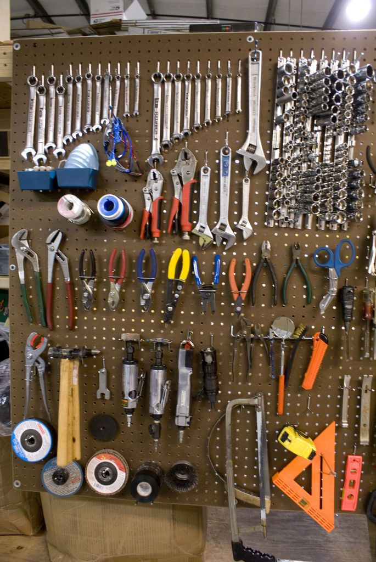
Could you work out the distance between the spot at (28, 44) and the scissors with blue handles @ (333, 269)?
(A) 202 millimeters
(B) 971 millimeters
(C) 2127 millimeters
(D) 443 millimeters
B
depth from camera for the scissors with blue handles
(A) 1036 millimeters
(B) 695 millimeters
A
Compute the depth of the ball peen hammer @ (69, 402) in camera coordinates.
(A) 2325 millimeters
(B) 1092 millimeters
B
